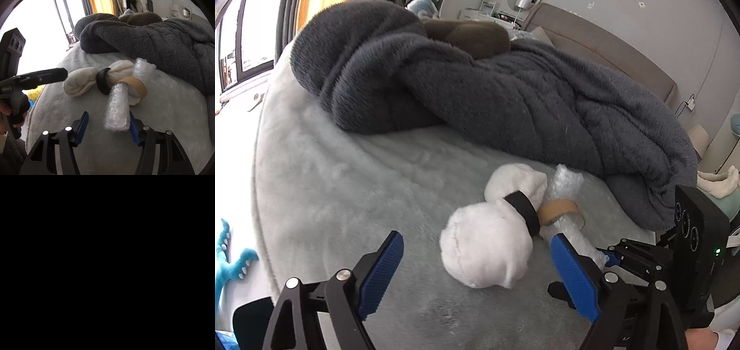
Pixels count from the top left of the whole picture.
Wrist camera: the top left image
**Question:** Does the bed near (80, 107) fall at a range of less than 0.08 meters from the camera?
**Answer:** no

**Question:** Depth of point (153, 109) from the viewer? (in m) Round it.
**Answer:** 0.12 meters

**Question:** Could you check which is nearer to the camera, point (120, 120) or point (162, 39)?
**Answer:** point (120, 120)

**Question:** Is the bubble wrap roll near (117, 107) less than 0.04 meters out from the lens?
**Answer:** no

**Question:** Say the depth of point (80, 136). (in m) Round it.
**Answer:** 0.07 meters

**Question:** How far does the camera sit from point (84, 146)? (in m) Round it.
**Answer:** 0.09 meters

**Question:** the depth at point (132, 129)? (in m) Round it.
**Answer:** 0.08 meters

**Question:** How long would a straight line from the bed near (80, 107) to the bubble wrap roll near (117, 107) be? (in m) Round it.
**Answer:** 0.08 meters

